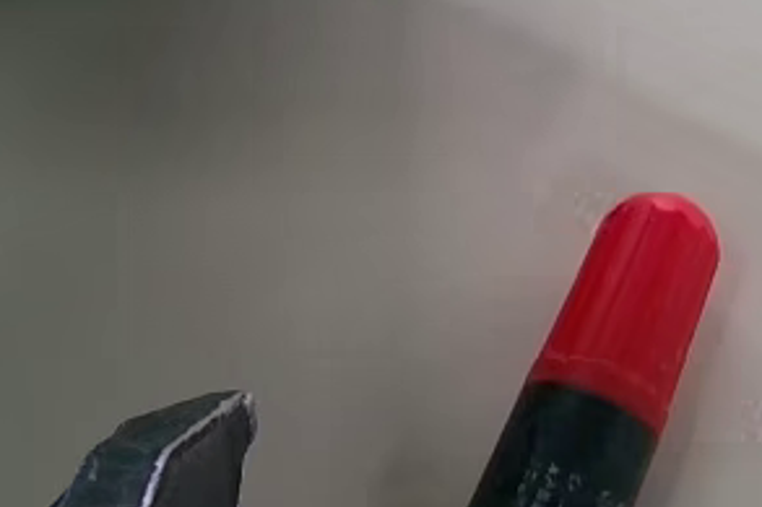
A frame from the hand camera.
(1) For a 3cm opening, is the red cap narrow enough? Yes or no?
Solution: yes
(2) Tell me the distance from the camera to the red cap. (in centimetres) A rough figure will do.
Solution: Around 13cm.
